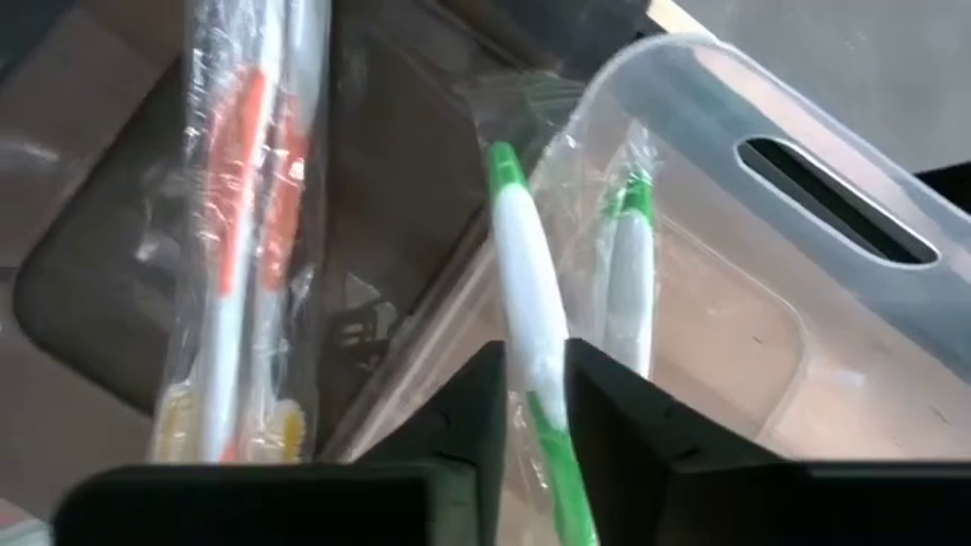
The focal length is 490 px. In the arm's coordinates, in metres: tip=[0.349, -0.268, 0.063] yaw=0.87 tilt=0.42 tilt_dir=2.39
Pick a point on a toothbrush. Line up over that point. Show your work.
Toothbrush: pixel (527, 275)
Going straight down, the gripper lands at: (533, 354)
Error right in the picture ≈ -0.001 m
Error up in the picture ≈ 0.019 m
Picture right, in the arm's axes = (cos(yaw), sin(yaw)) = (cos(0.87), sin(0.87)) = (0.645, 0.764)
Picture up, in the arm's axes = (-sin(yaw), cos(yaw)) = (-0.764, 0.645)
Move = error right × picture right + error up × picture up = -0.001 × (0.645, 0.764) + 0.019 × (-0.764, 0.645) = (-0.015, 0.011) m
Target = tip + move = (0.349, -0.268) + (-0.015, 0.011) = (0.334, -0.257) m
Length of the move = √((-0.015)² + 0.011²) = 0.019 m
Lined up before the move (within 0.02 m)? 0.019 < 0.02, so yes
